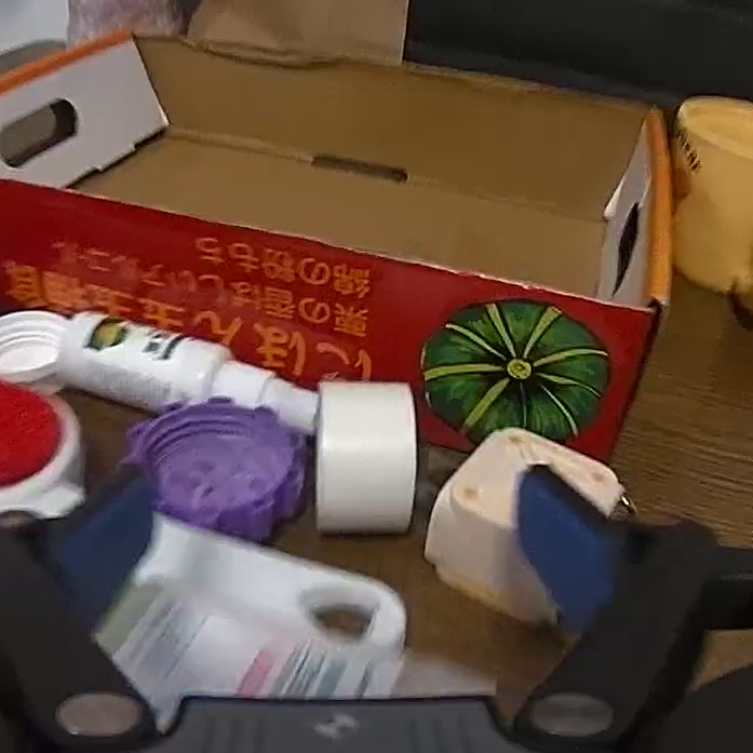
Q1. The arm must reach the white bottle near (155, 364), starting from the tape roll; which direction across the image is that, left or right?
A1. left

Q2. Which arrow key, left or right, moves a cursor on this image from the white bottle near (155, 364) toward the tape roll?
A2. right

